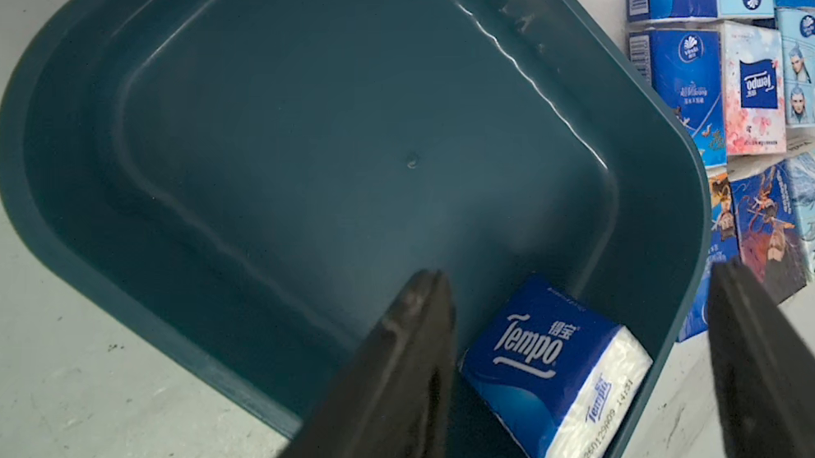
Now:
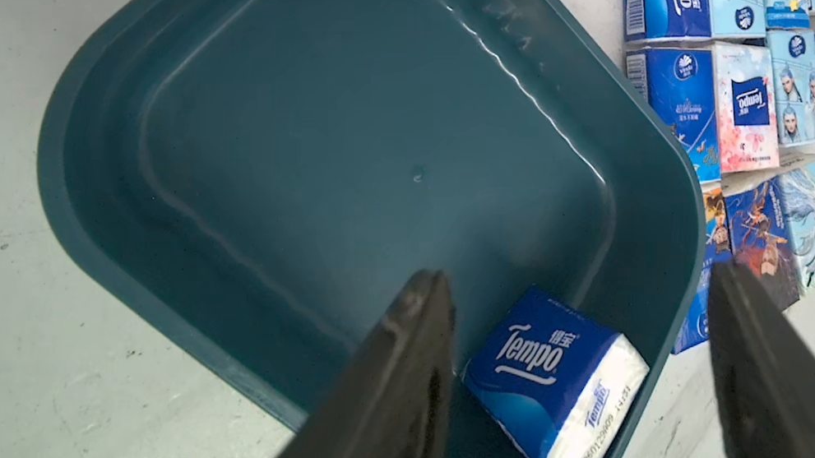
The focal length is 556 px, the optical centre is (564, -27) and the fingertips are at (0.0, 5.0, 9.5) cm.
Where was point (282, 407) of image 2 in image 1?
[266, 407]
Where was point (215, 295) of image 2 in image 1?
[196, 289]
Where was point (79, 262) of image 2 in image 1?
[43, 259]
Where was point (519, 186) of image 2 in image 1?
[517, 173]
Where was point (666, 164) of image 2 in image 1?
[671, 150]
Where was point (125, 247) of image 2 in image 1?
[97, 240]
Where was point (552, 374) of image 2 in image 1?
[552, 366]
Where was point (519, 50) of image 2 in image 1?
[517, 32]
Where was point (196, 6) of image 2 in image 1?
out of view
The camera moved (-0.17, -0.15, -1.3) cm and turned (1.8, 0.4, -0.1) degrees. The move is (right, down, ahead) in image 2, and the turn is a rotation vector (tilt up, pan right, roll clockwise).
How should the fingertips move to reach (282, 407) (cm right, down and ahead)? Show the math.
In image 1: (266, 407)
Lens distortion: small
Corrected for the turn = (266, 407) rotated by (-1.8, -0.4, 0.1) degrees = (252, 437)
Parallax in x = 252 - 282 = -30 px
Pixels from centre = 252 - 564 = -312 px
Depth = (focal length * move right - pixels from centre * move ahead) / parallax = (556 * (-0.17) - (-312) * (-1.3)) / (-30) = (-94.52 - 405.6) / (-30) = -500.12 / (-30) = 16.7 cm
Right of the camera ~ -8.6 cm
Down from the camera ~ 12.3 cm
Offset = (right, down, depth) - fingertips = (-8.6, 12.3, 16.7) - (0.0, 5.0, 9.5) = (-8.6, 7.3, 7.2) cm
Would closing now pinch that exact spot? no
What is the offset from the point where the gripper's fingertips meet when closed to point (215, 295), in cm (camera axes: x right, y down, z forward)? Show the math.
In image 1: (196, 289)
Lens distortion: small
Corrected for the turn = (196, 289) rotated by (-1.8, -0.4, 0.1) degrees = (183, 313)
Parallax in x = 183 - 215 = -32 px
Pixels from centre = 183 - 564 = -381 px
Depth = (focal length * move right - pixels from centre * move ahead) / parallax = (556 * (-0.17) - (-381) * (-1.3)) / (-32) = (-94.52 - 495.3) / (-32) = -589.82 / (-32) = 18.4 cm
Right of the camera ~ -11.7 cm
Down from the camera ~ 10.0 cm
Offset = (right, down, depth) - fingertips = (-11.7, 10.0, 18.4) - (0.0, 5.0, 9.5) = (-11.7, 5.0, 8.9) cm
Would closing now pinch that exact spot? no
